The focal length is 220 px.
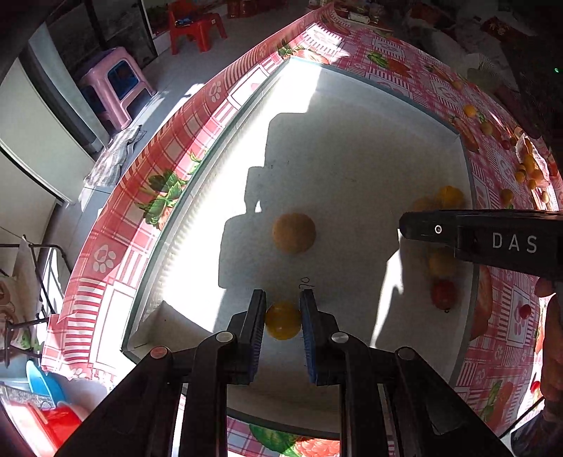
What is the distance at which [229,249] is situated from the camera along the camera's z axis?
139mm

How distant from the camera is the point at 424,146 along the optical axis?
18.5 cm

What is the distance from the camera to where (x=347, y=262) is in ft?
0.461

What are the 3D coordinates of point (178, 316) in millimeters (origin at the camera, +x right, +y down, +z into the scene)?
(-69, 50, 124)

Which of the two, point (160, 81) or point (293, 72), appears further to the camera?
point (160, 81)

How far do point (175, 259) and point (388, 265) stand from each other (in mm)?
146

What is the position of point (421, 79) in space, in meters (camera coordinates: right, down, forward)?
(0.247, -0.289, 0.250)

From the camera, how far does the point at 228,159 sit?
15.4 centimetres

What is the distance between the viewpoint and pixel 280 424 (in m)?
0.083

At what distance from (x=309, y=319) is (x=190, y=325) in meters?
0.081

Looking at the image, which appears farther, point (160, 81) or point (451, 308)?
point (160, 81)

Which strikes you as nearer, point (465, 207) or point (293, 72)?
point (465, 207)

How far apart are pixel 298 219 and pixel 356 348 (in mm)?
80

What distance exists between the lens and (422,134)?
18.9 centimetres

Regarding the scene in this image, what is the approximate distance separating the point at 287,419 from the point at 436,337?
127 mm

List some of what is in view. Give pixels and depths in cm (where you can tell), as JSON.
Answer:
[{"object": "crumpled cloth", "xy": [114, 154], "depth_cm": 82.3}, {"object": "small yellow fruit", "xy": [282, 320], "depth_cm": 11.1}, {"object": "pink plastic stool", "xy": [116, 84]}, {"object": "red plastic chair", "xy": [195, 26]}]

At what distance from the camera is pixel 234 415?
8.2 cm

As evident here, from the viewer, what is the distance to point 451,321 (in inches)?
4.85
